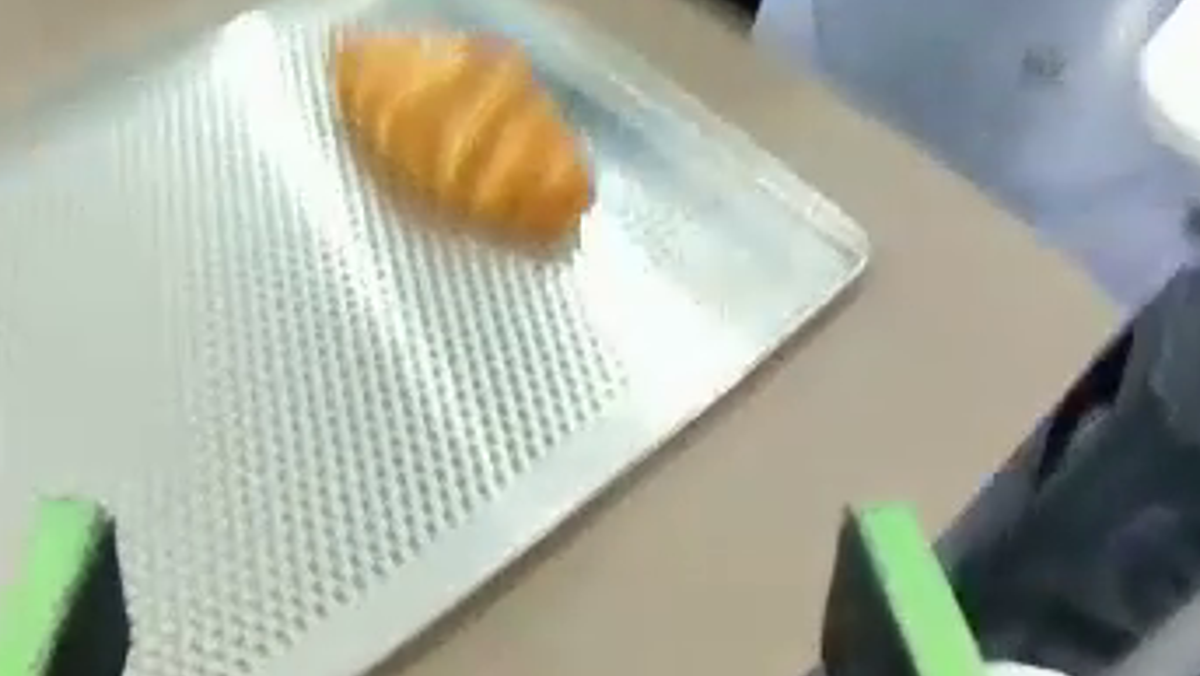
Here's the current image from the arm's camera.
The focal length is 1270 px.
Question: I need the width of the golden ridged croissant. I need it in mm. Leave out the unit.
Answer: 98

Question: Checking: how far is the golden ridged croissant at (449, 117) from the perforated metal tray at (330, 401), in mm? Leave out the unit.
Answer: 130

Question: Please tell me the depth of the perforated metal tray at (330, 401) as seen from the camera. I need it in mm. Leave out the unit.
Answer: 473

